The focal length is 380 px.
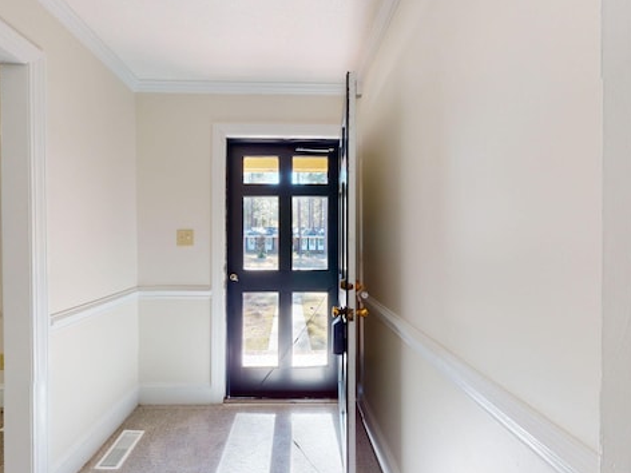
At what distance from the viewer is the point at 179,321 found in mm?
2800

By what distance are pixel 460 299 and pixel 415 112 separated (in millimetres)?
800

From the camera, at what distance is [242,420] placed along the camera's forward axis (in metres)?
2.59

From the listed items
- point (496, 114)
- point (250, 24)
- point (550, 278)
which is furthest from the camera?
point (250, 24)

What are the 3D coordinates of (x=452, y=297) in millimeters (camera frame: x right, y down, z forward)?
(420, 188, 1204)

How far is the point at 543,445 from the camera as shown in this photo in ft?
2.52

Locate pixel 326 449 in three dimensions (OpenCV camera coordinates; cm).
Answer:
(6, 127, 227)

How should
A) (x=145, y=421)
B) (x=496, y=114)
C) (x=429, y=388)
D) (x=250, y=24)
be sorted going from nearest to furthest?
(x=496, y=114) → (x=429, y=388) → (x=250, y=24) → (x=145, y=421)

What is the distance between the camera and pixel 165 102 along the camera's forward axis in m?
2.79

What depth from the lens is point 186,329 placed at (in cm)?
280

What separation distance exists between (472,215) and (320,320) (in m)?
2.10

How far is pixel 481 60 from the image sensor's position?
1.02m

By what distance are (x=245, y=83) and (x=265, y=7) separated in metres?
0.95

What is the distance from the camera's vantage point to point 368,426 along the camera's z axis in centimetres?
245

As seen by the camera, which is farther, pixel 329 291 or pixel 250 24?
pixel 329 291

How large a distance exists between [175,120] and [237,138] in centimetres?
47

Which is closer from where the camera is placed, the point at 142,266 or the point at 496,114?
the point at 496,114

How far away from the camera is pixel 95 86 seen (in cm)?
223

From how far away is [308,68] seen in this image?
2.57 meters

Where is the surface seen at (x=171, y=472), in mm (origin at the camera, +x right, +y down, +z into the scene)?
(-780, 1274, 2010)

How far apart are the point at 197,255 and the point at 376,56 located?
182cm

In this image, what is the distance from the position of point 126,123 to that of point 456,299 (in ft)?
8.19

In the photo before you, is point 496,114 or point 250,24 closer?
point 496,114
